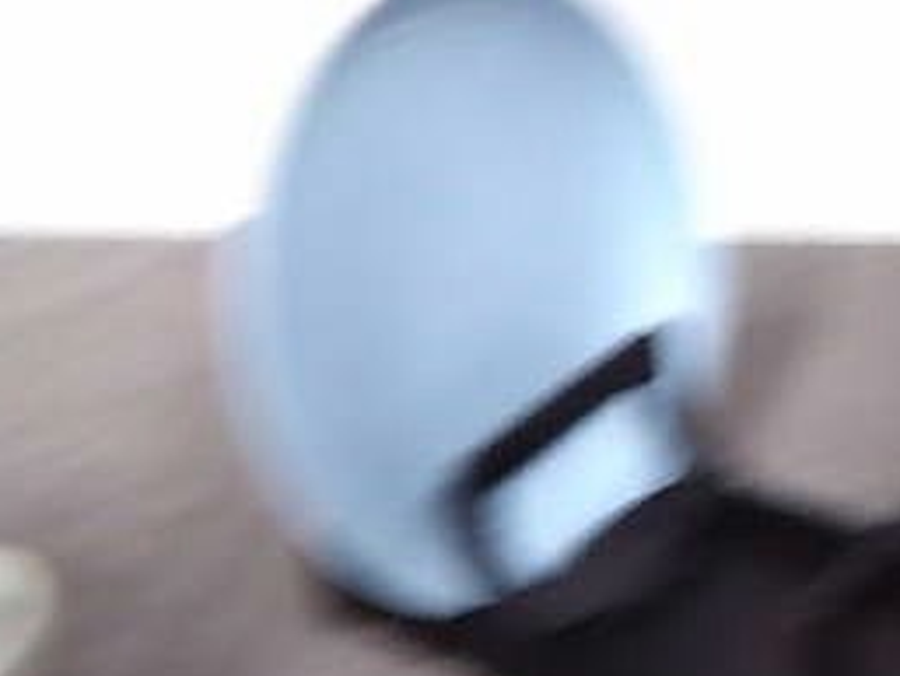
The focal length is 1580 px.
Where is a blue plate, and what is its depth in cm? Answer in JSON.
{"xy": [464, 267], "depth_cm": 51.8}
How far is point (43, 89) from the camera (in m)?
0.834
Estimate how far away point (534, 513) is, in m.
0.517
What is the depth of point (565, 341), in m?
0.542
